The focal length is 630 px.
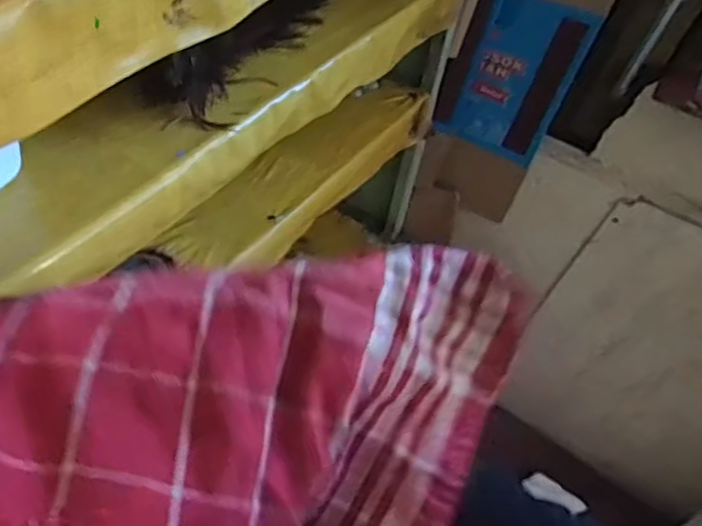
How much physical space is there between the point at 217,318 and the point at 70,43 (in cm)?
20.6

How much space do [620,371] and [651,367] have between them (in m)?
0.057

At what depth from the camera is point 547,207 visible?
115.3cm

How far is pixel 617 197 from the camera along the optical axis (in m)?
1.100

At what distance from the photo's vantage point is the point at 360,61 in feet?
2.424

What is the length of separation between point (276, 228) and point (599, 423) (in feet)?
3.012

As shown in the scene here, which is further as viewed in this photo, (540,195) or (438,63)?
(540,195)

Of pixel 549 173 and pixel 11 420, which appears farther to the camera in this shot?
pixel 549 173

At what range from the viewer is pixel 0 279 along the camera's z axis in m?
0.436

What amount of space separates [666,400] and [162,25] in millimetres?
1190

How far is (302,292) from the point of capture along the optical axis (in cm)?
30.4

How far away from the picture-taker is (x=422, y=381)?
0.332m

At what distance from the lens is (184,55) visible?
534 millimetres

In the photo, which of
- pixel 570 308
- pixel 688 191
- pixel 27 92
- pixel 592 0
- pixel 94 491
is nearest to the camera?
pixel 94 491

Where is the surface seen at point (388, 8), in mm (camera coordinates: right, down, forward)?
(46, -330, 803)

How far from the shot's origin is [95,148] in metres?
0.523

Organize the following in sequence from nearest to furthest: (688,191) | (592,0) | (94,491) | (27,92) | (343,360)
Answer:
1. (94,491)
2. (343,360)
3. (27,92)
4. (592,0)
5. (688,191)

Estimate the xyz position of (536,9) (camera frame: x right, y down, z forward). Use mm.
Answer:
(268, -381, 977)

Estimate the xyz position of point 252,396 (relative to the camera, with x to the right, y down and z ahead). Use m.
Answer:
(-0.044, 0.056, 0.275)

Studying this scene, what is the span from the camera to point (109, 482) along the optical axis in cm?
23.3

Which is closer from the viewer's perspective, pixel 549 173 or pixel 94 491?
pixel 94 491

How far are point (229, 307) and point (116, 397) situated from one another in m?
0.062

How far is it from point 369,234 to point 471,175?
23.5 centimetres
